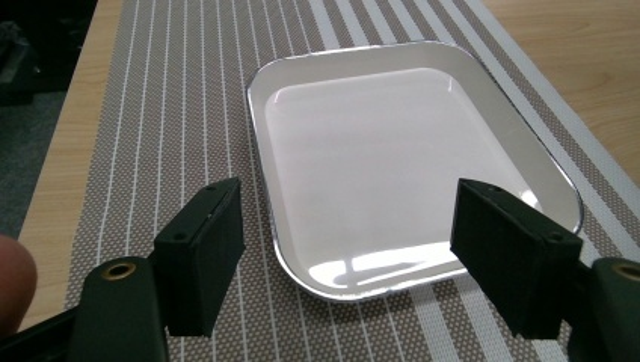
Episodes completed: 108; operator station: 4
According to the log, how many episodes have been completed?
A total of 108 episodes have been completed.

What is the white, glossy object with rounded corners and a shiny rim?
It is an empty, shallow tray.

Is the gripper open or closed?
The gripper is open, with a wide gap between its two jaws.

What's the range from the camera to the tray at pixel 393,159? In cm, please. Just the number.
19.0

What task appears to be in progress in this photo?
The specific task is not clear, although the gripper is positioned over the table, possibly to pick something up or put something down.

